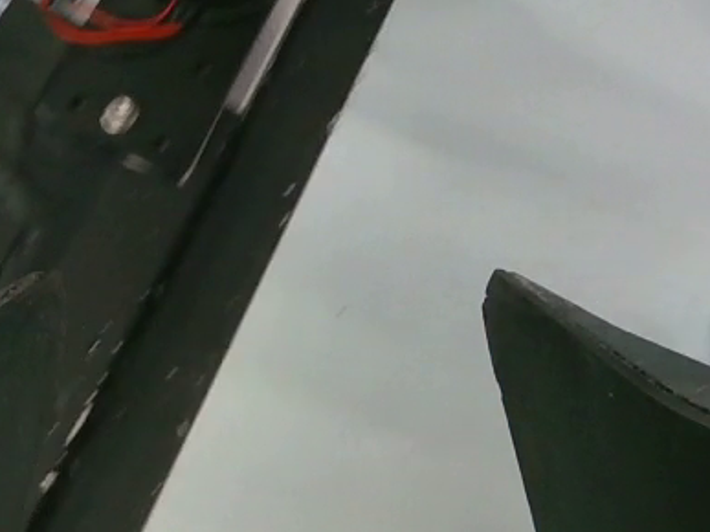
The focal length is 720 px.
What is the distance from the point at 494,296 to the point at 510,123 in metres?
0.21

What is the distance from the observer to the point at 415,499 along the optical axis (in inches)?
12.13

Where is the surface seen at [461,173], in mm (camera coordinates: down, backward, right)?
(-43, -333, 48)

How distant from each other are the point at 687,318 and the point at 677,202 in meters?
0.05

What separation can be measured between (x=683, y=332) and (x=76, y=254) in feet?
0.90

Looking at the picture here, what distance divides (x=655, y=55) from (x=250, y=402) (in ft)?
0.85

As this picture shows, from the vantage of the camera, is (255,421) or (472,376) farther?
(472,376)

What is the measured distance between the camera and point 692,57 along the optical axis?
369 millimetres

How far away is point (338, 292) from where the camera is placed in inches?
12.32

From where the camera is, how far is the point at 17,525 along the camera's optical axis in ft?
0.40

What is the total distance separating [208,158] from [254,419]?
0.11 m

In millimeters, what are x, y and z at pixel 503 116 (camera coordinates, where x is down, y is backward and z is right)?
(-71, -342, 69)

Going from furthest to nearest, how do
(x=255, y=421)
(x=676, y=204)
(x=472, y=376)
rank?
(x=676, y=204)
(x=472, y=376)
(x=255, y=421)

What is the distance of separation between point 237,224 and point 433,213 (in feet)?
0.29

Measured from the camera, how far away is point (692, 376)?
0.10m

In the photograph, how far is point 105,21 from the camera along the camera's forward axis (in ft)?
1.01

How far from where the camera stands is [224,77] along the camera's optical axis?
317 mm

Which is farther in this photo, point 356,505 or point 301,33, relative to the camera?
point 301,33

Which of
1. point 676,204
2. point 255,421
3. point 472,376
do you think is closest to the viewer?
point 255,421

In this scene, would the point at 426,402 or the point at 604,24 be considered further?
the point at 604,24

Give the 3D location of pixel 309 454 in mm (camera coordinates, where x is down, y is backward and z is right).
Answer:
(77, -301, -19)

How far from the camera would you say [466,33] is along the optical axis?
34.4cm

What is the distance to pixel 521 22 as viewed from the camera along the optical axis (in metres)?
0.35
